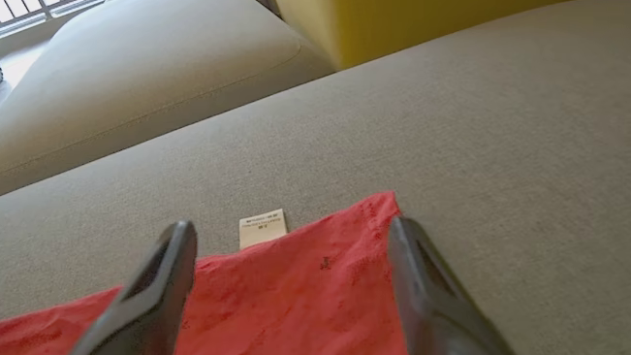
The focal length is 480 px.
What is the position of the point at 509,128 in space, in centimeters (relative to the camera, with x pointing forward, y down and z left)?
(30.2, -3.0, -11.8)

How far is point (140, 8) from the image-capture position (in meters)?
1.20

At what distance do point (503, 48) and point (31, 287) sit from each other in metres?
0.40

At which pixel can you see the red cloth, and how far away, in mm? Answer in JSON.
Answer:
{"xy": [284, 347], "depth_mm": 200}

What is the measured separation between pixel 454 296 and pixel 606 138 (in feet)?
0.77

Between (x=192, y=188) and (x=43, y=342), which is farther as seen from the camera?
(x=192, y=188)

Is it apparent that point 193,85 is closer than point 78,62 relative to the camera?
Yes

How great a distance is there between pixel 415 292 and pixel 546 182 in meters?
0.19

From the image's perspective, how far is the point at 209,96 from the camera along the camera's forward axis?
25.80 inches

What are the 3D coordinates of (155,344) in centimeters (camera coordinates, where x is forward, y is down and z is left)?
(7.9, 2.9, 2.7)

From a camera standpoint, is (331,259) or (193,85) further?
(193,85)

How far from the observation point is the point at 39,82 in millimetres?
831

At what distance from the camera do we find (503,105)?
1.071 ft

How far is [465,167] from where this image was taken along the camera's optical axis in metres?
0.28

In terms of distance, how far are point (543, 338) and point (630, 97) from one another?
190 millimetres

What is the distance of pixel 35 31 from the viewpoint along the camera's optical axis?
141.00 inches

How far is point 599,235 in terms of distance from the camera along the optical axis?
0.718ft

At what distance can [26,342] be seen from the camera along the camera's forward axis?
22.3 centimetres
